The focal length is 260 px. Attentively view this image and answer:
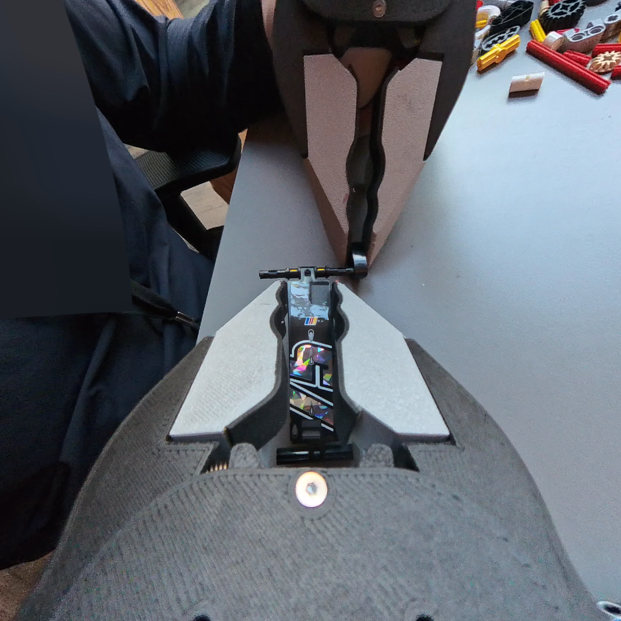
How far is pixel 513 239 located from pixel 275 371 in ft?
0.47

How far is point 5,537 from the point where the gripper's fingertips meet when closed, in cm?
26.2

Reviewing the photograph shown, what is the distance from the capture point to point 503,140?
0.523 ft

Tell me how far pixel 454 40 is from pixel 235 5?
0.19 m

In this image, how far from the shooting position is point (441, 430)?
6.4 centimetres

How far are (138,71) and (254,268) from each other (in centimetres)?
23.6

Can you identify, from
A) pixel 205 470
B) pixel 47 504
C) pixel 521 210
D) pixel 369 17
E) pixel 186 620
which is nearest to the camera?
pixel 186 620

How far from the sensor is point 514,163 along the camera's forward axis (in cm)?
15.2

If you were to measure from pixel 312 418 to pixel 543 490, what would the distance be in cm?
9.6

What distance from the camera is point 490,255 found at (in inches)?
5.54

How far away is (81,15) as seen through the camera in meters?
0.22

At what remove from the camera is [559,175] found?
0.460 feet

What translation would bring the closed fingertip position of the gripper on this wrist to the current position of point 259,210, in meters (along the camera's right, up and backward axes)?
(-0.044, 0.074, -0.074)

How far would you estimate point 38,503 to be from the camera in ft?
0.58

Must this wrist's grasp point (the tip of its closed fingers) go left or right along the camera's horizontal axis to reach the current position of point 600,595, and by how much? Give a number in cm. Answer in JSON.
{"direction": "right", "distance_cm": 10.0}

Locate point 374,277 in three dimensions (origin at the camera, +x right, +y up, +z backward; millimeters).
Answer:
(40, 21, -163)

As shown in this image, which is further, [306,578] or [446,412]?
[446,412]

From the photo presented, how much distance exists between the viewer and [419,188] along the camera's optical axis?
0.564 feet

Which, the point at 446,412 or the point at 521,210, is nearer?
the point at 446,412

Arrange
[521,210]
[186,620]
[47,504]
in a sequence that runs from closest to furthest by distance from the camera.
1. [186,620]
2. [521,210]
3. [47,504]

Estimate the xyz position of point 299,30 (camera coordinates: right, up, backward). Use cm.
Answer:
(-0.5, 12.4, -11.5)

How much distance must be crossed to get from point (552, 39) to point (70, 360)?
37.5 cm

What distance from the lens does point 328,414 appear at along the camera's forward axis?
0.12m

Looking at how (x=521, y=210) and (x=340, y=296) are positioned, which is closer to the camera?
(x=340, y=296)

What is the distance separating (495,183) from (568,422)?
128 millimetres

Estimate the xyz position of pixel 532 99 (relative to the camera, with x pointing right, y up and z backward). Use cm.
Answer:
(13.7, 13.0, -16.1)

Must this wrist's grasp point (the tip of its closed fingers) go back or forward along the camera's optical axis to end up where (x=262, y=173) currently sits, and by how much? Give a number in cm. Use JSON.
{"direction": "forward", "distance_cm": 9.1}
